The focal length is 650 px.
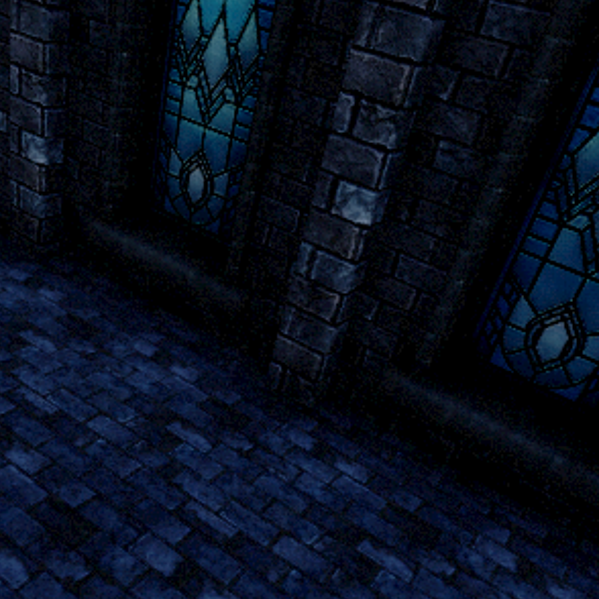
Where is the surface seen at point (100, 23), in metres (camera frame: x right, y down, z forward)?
(-1.57, -2.10, 5.29)

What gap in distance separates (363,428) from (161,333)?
1.85 meters

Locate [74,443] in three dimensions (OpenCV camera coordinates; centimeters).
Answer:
(-143, 92, 395)

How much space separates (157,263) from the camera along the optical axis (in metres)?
5.42

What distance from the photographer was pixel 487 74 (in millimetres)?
3979

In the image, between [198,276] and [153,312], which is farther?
[153,312]

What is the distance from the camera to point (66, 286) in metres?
5.71

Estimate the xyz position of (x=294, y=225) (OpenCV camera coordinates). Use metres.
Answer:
(-0.06, -0.51, 4.87)

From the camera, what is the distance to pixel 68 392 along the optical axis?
14.4 ft

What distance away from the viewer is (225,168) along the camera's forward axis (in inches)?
210

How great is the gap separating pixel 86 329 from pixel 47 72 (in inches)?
81.9

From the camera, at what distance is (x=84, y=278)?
5.93 m

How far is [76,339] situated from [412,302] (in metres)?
2.57

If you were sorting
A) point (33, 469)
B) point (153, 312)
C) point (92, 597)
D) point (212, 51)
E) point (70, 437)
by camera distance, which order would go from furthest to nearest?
point (153, 312) → point (212, 51) → point (70, 437) → point (33, 469) → point (92, 597)

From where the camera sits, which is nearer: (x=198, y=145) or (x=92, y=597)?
(x=92, y=597)

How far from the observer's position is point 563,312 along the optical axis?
431 cm

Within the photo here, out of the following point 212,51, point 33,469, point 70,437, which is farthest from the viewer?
point 212,51

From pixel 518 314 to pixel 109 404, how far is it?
2.83 meters

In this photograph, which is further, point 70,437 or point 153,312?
point 153,312

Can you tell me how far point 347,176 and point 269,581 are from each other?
2495 mm

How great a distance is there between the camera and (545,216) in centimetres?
423

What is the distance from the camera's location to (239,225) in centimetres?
497

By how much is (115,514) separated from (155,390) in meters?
1.27
